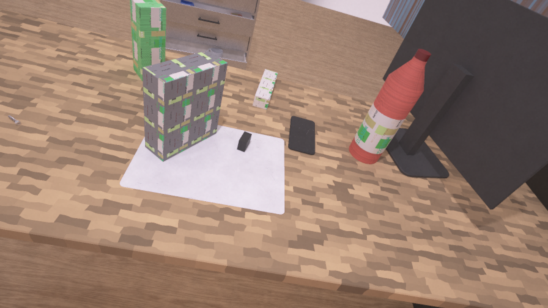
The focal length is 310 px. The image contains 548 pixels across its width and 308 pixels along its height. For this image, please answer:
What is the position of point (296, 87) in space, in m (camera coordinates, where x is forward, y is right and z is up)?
(1.065, 0.078, 0.231)

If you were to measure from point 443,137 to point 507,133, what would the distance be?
16.6cm

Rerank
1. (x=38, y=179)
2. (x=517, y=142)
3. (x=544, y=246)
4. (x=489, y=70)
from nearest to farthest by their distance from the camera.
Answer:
1. (x=38, y=179)
2. (x=517, y=142)
3. (x=489, y=70)
4. (x=544, y=246)

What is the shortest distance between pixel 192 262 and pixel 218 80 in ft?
1.215

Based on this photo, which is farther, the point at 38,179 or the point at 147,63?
the point at 147,63

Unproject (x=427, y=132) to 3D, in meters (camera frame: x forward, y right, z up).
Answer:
(0.857, 0.431, 0.061)

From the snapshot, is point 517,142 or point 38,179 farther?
point 517,142

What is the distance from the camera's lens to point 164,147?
0.641 meters

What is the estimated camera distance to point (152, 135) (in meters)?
0.641

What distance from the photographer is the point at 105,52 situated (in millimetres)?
926

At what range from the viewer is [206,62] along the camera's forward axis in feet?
2.066

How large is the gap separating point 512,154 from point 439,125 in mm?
209

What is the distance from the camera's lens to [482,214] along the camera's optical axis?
81.0cm

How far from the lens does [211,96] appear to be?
0.672 meters

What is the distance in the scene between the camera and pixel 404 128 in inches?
40.35

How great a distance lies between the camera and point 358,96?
109.30 inches

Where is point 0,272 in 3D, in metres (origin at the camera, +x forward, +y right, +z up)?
(1.070, -0.957, -0.414)

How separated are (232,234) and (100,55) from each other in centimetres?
70.3

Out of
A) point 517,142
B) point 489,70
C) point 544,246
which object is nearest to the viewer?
point 517,142

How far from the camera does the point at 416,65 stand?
2.240ft

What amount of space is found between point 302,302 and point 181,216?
891 millimetres

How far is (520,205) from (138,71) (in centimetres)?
116.0
